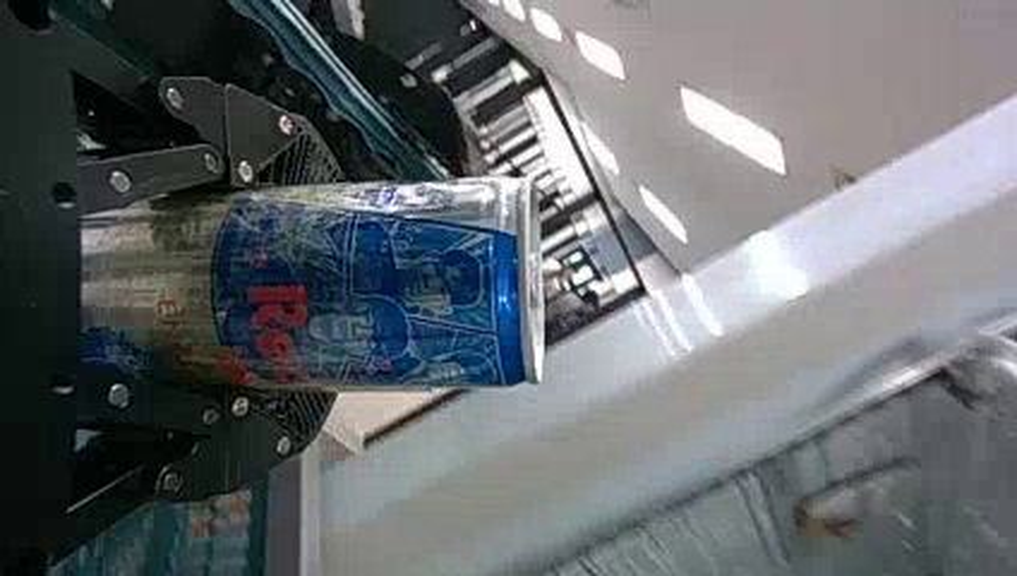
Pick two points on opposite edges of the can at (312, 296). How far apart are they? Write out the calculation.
Physical size: about 4.9 cm
Edges: (310, 186), (314, 385)
Size in the image = sqrt((314 - 310)^2 + (385 - 186)^2) = 199 px
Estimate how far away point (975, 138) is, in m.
0.20
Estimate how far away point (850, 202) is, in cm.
20.6
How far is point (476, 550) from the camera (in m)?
0.24
